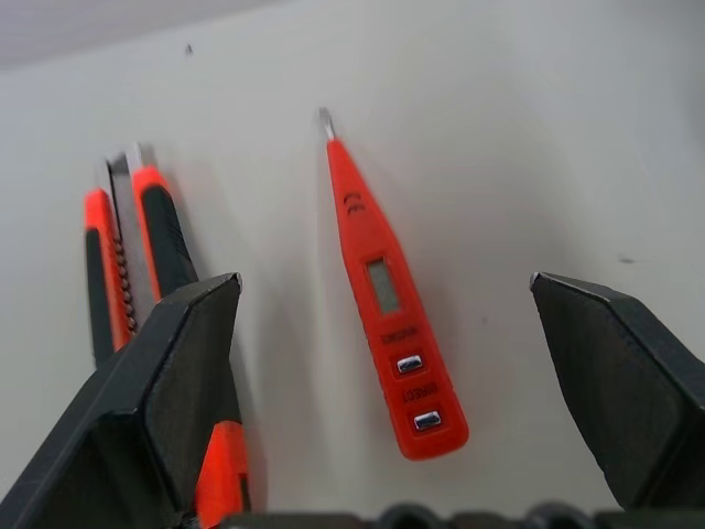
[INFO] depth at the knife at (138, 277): 0.144 metres
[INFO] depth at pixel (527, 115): 0.150 metres
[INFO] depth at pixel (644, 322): 0.070 metres
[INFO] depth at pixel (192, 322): 0.073 metres
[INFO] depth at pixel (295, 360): 0.128 metres
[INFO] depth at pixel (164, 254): 0.137 metres
